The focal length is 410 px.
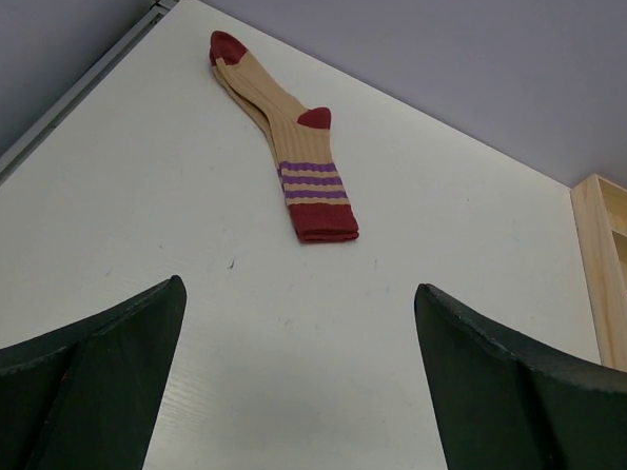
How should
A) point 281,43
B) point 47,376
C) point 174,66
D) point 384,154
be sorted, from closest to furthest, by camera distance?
point 47,376 → point 174,66 → point 384,154 → point 281,43

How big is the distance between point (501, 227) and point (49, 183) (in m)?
0.554

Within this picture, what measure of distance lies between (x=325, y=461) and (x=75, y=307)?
248 millimetres

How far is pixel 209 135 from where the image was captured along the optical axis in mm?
484

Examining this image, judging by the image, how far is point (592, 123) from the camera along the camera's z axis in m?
0.608

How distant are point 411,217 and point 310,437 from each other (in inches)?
11.63

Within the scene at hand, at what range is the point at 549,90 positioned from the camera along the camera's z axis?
58.4 centimetres

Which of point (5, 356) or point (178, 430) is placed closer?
point (5, 356)

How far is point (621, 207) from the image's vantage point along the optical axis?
67.9 cm

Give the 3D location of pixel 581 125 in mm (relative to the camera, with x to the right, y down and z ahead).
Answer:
(403, -164, 615)

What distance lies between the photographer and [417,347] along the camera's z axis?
0.436m

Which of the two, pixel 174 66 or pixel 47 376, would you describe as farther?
pixel 174 66

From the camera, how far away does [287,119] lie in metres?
0.526

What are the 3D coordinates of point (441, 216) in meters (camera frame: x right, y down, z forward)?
(0.170, -0.025, 0.550)

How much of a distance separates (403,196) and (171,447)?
0.390 meters

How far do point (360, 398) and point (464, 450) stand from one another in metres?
0.306

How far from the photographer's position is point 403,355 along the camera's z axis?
425mm

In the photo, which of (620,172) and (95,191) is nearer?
(95,191)

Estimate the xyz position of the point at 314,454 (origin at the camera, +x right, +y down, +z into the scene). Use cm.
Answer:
(0.1, 18.8, 34.8)

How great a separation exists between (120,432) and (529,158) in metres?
0.730

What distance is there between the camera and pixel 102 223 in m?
0.387

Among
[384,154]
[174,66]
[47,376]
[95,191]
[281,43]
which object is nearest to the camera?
[47,376]

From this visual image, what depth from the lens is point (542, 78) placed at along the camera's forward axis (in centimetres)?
57.4
